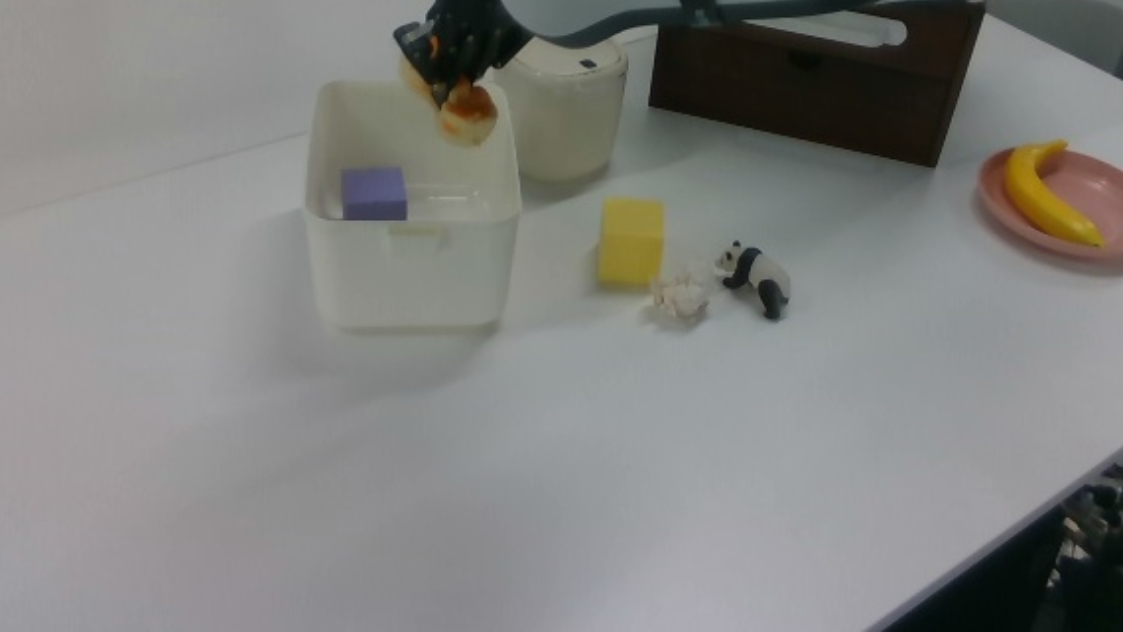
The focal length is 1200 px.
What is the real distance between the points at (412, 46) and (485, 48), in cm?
6.9
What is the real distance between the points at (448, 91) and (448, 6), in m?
0.113
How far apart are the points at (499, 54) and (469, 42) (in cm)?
5.8
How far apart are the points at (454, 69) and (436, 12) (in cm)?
6.9
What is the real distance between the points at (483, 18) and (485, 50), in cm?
6.9
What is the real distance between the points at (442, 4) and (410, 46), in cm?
4.2
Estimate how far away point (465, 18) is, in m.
0.917
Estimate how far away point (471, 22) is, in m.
0.919
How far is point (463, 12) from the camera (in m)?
0.913
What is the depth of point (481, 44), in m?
0.983
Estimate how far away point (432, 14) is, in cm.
94.2
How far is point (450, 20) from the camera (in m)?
0.933
